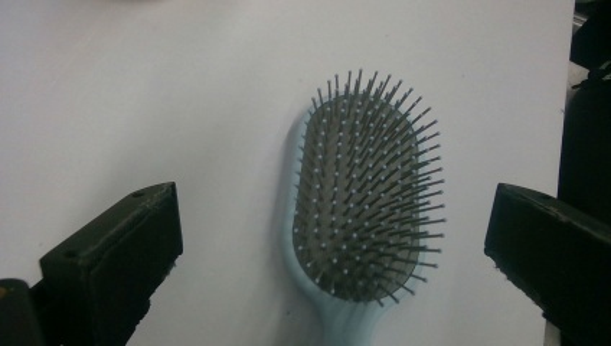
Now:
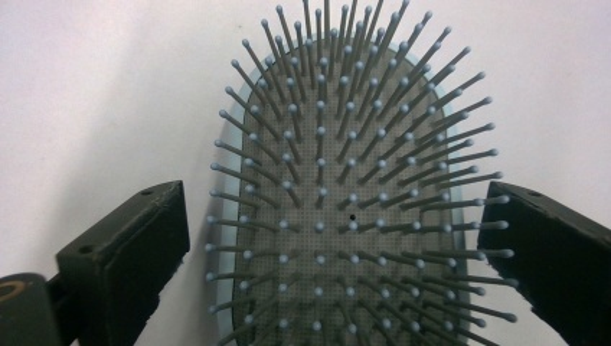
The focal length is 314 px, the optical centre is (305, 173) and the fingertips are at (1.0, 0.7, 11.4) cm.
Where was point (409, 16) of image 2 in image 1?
[402, 88]
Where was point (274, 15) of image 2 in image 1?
[333, 78]
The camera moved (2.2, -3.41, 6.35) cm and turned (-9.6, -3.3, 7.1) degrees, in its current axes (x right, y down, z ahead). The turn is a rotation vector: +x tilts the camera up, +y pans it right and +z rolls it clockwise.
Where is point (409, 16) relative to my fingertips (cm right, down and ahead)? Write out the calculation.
Same point in image 1: (402, 88)
Lens distortion: small
With the camera's turn undone = (402, 88) rotated by (9.6, 3.3, -7.1) degrees = (414, 12)
Parallax in x = 414 - 409 = 5 px, too small to triangulate
Depth ~ 12.5 cm
Right of the camera = (x - centre x) * depth / focal length = (409 - 305) * 12.5 / 314 = 4.1 cm
Down from the camera = (y - centre y) * depth / focal length = (16 - 173) * 12.5 / 314 = -6.2 cm
Offset = (right, down, depth) - fingertips = (4.1, -6.2, 12.5) - (1.0, 0.7, 11.4) = (3.1, -6.9, 1.1) cm
Is that point where the fingertips would close? no
